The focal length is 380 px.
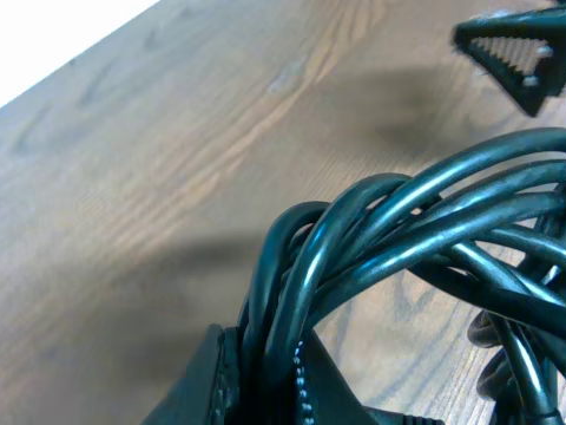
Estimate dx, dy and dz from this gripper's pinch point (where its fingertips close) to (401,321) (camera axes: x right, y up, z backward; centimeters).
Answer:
(10.6, -5.9, -23.4)

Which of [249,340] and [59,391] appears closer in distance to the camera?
[249,340]

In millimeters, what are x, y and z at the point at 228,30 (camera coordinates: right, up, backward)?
(-84, 277, -576)

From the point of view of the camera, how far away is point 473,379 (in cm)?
30.2

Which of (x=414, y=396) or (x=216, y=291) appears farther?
(x=216, y=291)

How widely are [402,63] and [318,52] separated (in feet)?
0.372

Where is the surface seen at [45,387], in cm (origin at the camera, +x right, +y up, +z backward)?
(-19.7, -14.5, -30.5)

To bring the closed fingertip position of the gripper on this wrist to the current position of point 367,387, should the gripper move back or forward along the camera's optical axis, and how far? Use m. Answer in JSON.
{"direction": "forward", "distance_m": 0.206}

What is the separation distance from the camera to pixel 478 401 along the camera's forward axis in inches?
11.54

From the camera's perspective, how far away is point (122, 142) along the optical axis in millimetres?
455

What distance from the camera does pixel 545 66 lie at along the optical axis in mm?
238

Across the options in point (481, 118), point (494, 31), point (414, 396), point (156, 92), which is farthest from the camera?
point (156, 92)

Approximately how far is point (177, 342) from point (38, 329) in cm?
13.0

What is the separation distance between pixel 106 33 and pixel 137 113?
0.206 metres

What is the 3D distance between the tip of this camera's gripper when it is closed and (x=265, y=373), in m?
0.024

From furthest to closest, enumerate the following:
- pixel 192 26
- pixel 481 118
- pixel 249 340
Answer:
pixel 192 26 > pixel 481 118 > pixel 249 340

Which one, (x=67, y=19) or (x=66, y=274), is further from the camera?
(x=67, y=19)

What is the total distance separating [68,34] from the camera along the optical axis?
1.764 feet

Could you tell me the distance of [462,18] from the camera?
22.34 inches

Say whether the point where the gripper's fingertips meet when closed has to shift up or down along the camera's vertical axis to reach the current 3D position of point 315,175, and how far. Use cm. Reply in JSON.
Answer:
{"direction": "up", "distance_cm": 7.4}

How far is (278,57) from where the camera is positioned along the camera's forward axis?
533mm

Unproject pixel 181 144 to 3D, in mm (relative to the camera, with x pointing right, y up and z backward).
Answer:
(-121, 80, -449)

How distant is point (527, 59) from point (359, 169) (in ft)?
0.639

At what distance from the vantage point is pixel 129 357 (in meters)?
0.317

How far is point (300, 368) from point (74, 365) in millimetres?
319

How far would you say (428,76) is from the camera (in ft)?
1.639

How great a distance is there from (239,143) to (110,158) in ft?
0.506
